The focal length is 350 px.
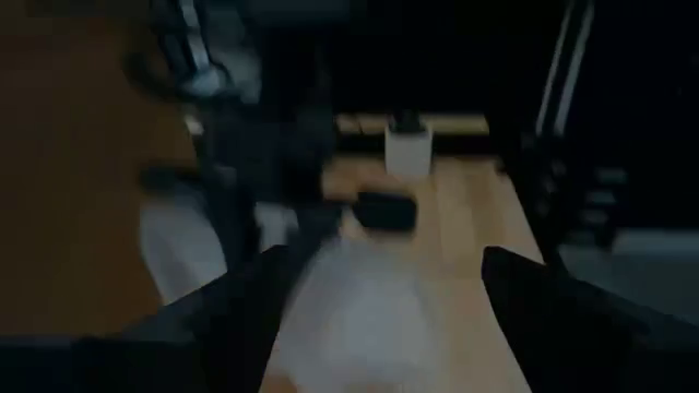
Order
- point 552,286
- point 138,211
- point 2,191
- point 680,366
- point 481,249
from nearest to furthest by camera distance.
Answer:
point 680,366 → point 552,286 → point 2,191 → point 138,211 → point 481,249

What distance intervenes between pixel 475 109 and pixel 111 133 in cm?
67.8

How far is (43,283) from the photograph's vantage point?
0.256 m

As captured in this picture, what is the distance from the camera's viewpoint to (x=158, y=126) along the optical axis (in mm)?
319

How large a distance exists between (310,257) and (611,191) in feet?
2.043

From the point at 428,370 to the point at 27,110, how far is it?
370 millimetres

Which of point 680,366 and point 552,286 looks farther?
point 552,286

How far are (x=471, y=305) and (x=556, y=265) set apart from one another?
127mm

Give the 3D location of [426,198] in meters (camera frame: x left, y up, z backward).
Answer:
(-0.116, 0.003, -0.553)

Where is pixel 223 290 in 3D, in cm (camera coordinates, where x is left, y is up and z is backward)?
(2.7, -1.9, -7.4)

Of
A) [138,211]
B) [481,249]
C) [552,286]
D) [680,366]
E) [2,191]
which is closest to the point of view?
[680,366]

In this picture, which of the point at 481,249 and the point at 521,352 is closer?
the point at 521,352

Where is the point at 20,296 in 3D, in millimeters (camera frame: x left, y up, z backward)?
(232, -67, -245)

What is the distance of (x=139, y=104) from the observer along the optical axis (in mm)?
297

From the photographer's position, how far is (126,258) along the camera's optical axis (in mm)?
315

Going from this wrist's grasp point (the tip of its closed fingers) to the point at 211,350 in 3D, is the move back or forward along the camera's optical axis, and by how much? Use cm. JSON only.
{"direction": "back", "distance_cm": 4.8}

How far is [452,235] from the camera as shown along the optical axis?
478mm

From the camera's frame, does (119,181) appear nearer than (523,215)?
Yes

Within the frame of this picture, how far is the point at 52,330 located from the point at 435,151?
1.903 ft

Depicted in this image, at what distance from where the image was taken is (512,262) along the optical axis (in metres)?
0.091

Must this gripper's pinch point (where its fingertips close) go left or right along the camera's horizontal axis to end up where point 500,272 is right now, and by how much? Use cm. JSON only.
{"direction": "right", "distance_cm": 3.0}

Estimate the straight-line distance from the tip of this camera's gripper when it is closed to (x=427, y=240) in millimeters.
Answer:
376

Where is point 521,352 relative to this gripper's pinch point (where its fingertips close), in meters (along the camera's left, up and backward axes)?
(-0.032, -0.018, 0.023)

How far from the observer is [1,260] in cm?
23.1

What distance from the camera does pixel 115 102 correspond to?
10.99 inches

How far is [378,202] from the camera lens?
0.714ft
